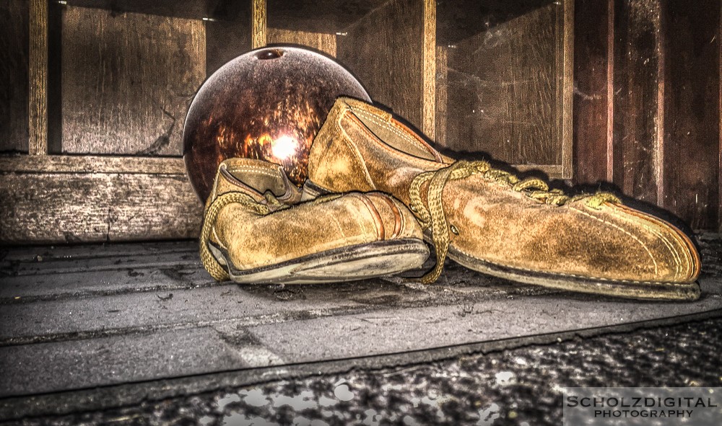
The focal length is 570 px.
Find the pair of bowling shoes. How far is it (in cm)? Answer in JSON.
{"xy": [435, 209], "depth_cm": 48.1}
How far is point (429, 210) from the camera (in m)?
0.484
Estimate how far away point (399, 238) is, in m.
0.438
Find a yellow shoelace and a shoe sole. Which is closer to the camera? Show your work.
Yellow shoelace: at (466, 171), depth ≈ 50.5 cm
Shoe sole: at (583, 281), depth ≈ 42.8 cm
Compare the depths: 42.8 < 50.5
Closer: shoe sole
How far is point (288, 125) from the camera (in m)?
0.700
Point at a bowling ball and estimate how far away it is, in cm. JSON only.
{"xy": [263, 111], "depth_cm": 70.0}
